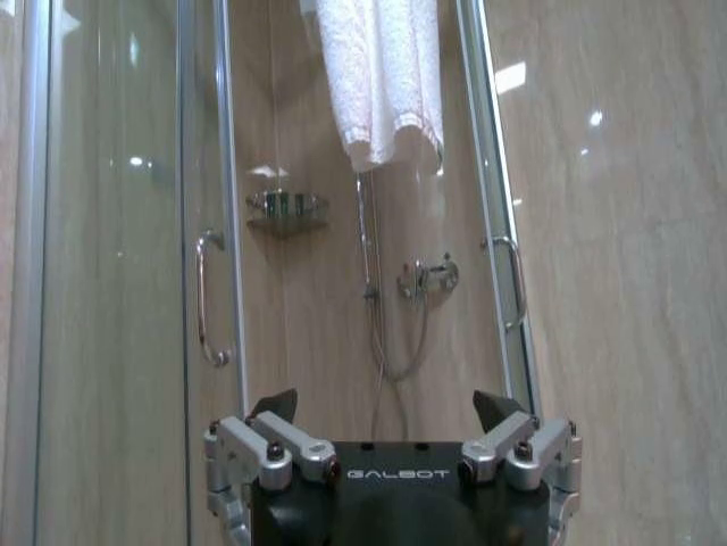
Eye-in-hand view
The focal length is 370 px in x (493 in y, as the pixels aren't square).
Q: So how far away from us is the point at (312, 229) in this picture?
A: 1426 mm
Q: need distance the point at (308, 245) to the point at (566, 488)
A: 1322 mm
Q: Depth to the point at (649, 166), please.
A: 1028 mm
Q: Find the depth of the point at (679, 83).
A: 1026 mm
Q: What distance is the point at (215, 269) from the camera at?
A: 546 mm
